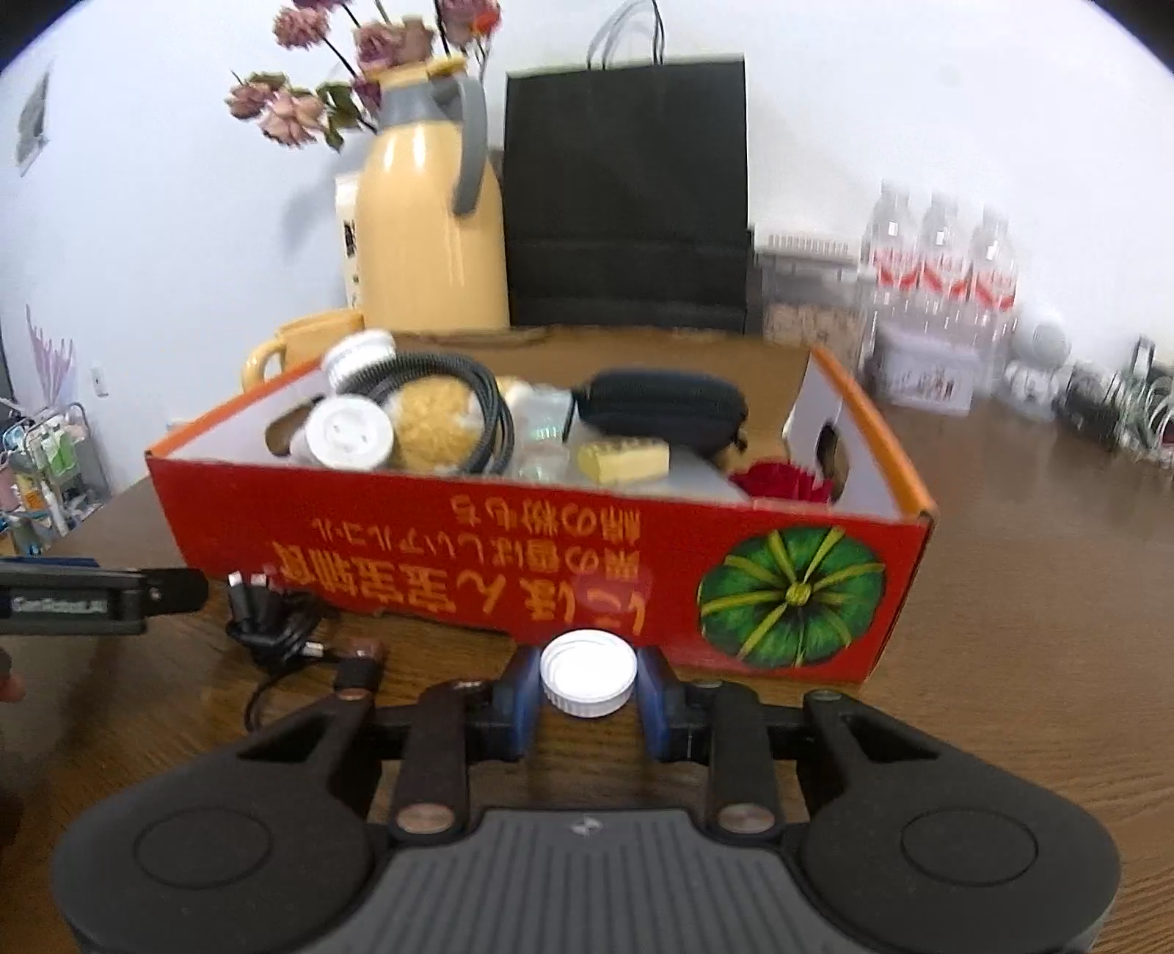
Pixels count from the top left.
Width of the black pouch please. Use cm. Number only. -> 2.9
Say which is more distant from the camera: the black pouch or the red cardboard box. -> black pouch
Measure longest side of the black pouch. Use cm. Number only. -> 6.8
